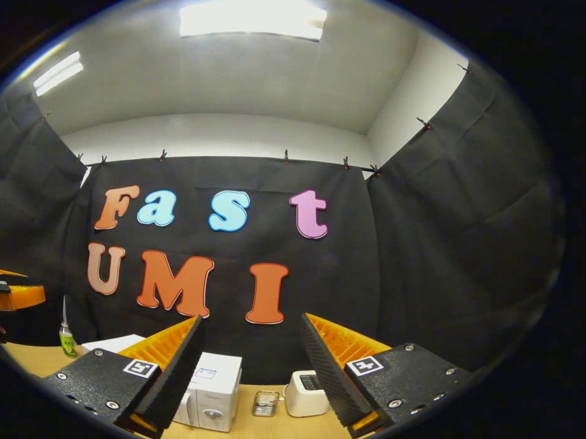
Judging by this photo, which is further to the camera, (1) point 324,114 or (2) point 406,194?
(1) point 324,114

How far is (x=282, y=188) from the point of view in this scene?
0.988 metres

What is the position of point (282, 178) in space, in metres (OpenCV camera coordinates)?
(-0.050, -0.244, 1.027)

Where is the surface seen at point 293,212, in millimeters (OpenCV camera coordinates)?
(1, -35, 930)

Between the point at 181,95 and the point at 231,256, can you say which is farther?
the point at 181,95

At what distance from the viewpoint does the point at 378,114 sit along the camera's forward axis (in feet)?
6.254

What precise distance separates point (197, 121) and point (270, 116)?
0.861 m

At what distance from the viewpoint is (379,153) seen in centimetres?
199.5

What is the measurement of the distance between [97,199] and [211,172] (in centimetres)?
75.5

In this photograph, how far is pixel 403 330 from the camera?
0.623 meters

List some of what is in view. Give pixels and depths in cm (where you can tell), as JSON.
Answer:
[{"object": "green bottle", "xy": [65, 338]}, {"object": "small clear holder", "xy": [262, 404]}, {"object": "flat white sheet", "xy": [114, 343], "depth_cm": 30.1}, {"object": "microwave", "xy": [215, 392]}, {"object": "white toaster-like box", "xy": [304, 393]}]

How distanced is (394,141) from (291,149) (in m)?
1.089

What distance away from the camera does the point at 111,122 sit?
1.528 m

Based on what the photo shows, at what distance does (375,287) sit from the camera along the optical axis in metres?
0.827

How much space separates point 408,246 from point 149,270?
1161 millimetres

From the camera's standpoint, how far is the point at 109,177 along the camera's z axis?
0.838 meters

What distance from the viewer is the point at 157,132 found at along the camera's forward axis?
164.1cm

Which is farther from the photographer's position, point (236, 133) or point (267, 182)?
point (236, 133)
